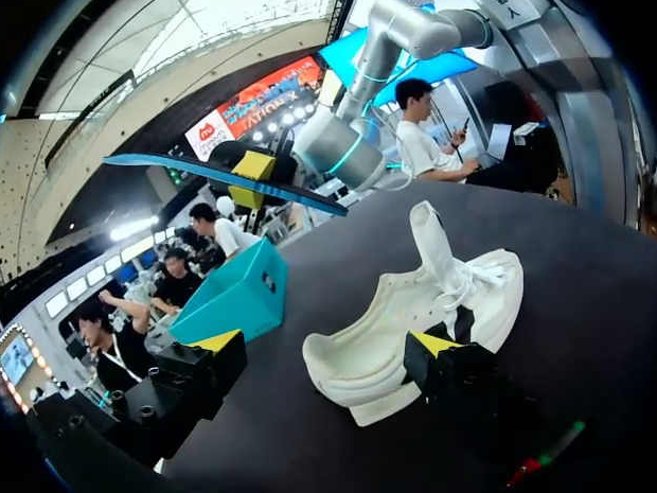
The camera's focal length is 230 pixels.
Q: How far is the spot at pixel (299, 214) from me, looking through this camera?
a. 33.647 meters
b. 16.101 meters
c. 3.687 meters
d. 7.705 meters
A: c
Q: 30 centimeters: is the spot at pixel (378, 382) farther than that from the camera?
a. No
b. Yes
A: a
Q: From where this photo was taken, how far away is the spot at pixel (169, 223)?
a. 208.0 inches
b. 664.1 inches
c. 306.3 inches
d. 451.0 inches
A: a
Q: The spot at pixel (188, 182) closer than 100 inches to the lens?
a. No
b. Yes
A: a
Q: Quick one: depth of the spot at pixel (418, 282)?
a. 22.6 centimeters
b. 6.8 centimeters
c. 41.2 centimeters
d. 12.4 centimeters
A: a
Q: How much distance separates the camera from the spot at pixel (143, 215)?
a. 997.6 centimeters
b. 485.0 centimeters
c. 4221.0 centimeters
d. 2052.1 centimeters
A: b
